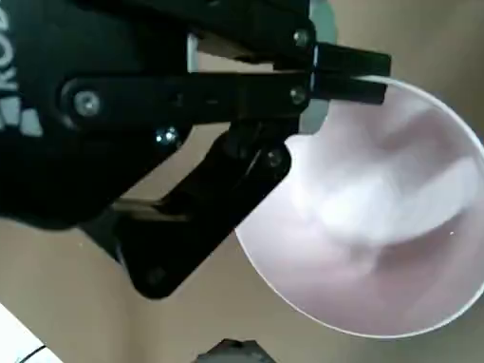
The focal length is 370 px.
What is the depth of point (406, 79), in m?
0.33
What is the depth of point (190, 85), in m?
0.09
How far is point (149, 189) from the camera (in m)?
0.43
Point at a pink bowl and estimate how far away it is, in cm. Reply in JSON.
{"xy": [380, 235], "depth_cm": 21.4}
